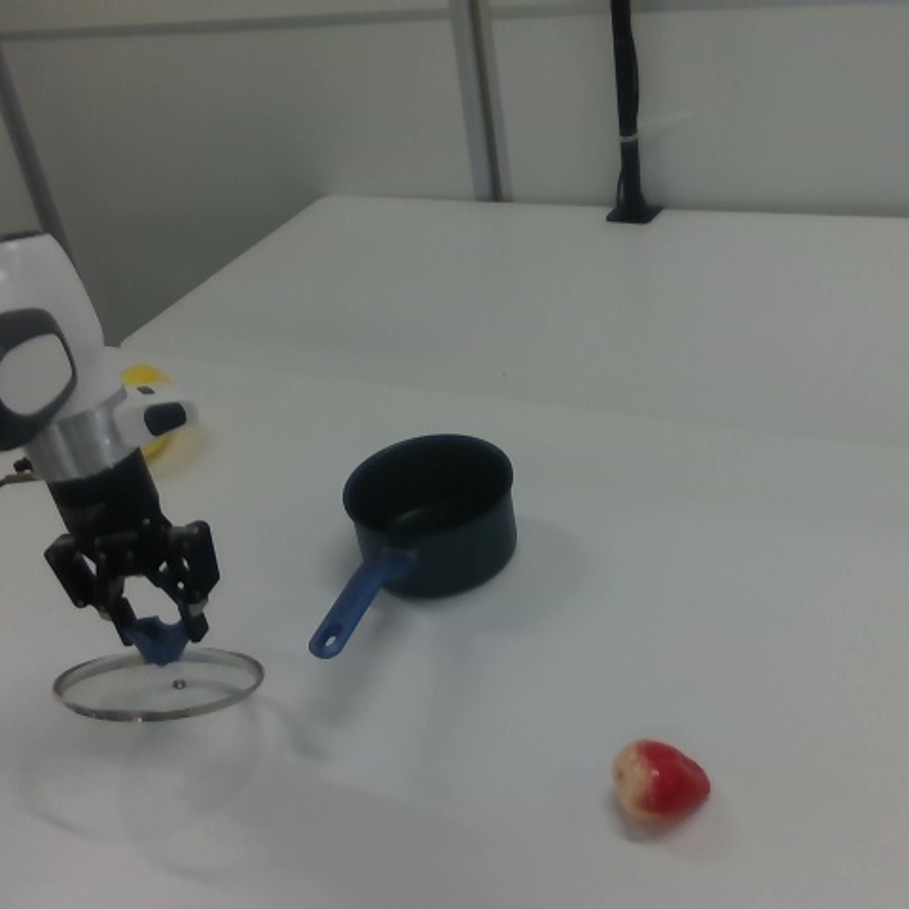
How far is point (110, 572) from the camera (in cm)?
93.5
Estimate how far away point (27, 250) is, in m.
0.800
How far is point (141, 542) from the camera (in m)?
0.915
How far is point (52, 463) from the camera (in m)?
0.854
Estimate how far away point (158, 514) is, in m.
0.915
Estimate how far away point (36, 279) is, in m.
0.804
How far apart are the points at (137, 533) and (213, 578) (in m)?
0.073
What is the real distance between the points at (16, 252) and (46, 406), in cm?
11.1
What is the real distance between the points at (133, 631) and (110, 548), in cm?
9.4
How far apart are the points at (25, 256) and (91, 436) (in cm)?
13.8
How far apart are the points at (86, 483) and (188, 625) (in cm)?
15.2
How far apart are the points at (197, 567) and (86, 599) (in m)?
0.116
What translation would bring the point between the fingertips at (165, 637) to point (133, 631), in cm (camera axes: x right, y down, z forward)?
-2.9, -0.4, 0.7
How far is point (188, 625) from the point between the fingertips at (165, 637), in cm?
4.0
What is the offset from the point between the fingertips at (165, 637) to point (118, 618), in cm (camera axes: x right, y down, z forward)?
-3.7, -1.8, -1.2
